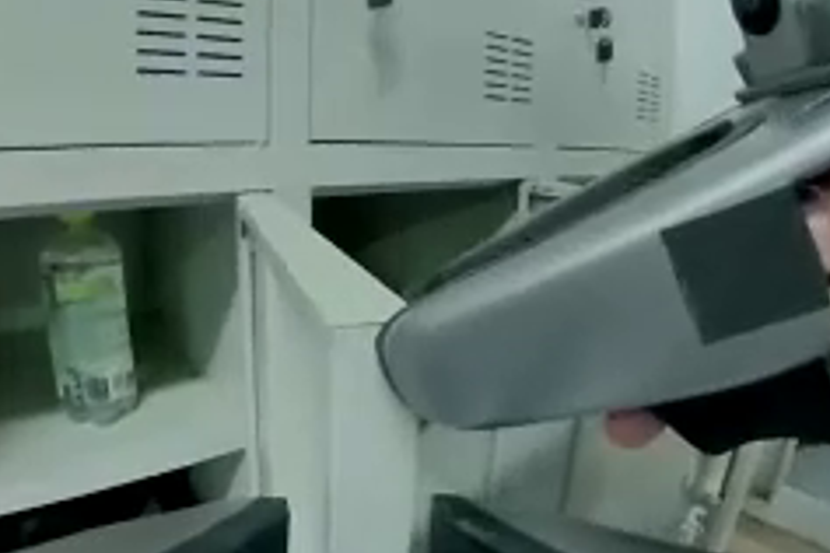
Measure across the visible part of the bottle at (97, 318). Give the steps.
Physical size ~ 7.1 cm
Opposite edges: (48, 324), (132, 315)
Size in pixels = sqrt((132 - 48)**2 + (324 - 315)**2) = 84 px
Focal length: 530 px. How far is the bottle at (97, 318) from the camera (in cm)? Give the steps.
Depth = focal length * physical size / size in pixels = 530 * 7.1 / 84 = 44.8 cm
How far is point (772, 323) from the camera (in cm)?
7.4
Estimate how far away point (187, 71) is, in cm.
30.6
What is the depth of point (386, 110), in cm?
40.0
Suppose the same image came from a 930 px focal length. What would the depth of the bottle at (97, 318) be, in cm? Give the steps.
Depth = focal length * physical size / size in pixels = 930 * 7.1 / 84 = 78.6 cm
